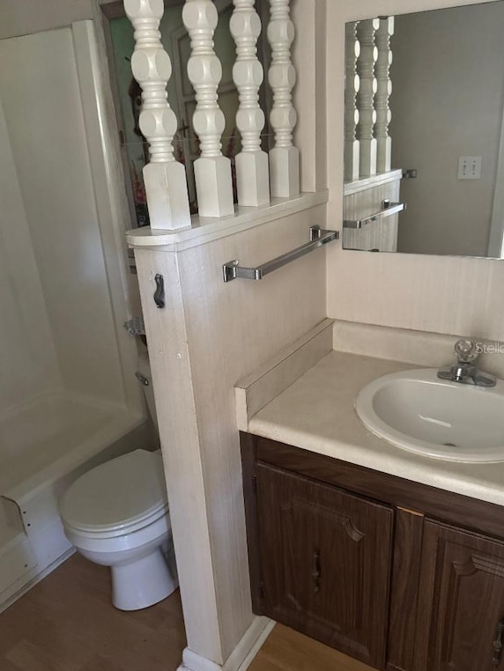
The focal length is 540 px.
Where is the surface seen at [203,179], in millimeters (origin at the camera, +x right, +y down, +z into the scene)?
(-102, -332, 1156)

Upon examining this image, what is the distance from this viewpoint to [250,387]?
50.4 inches

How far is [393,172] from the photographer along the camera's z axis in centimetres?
142

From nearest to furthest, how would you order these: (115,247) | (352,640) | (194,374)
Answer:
(194,374), (352,640), (115,247)

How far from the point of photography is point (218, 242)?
113cm

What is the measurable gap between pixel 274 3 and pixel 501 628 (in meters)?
1.46

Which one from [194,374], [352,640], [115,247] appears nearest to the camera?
[194,374]

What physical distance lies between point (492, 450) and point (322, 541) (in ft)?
1.53

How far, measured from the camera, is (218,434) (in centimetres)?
125

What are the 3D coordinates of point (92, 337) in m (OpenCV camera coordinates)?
(-0.69, 0.01, 2.36)

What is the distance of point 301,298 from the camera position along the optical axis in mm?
1508

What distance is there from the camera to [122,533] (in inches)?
61.1

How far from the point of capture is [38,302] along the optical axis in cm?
246

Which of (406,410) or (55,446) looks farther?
(55,446)

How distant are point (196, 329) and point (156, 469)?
0.85 m

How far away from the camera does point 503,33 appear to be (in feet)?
3.94

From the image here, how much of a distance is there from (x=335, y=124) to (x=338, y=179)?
14 centimetres

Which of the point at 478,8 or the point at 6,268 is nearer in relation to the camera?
the point at 478,8

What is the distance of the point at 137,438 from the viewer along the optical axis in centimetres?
220

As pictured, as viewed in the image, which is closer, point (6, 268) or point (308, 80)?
point (308, 80)

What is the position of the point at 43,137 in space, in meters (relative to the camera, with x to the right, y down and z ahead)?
(-0.81, -0.77, 2.12)

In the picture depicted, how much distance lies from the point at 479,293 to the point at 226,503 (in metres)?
0.83

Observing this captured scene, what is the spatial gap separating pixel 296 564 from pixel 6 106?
2.01m
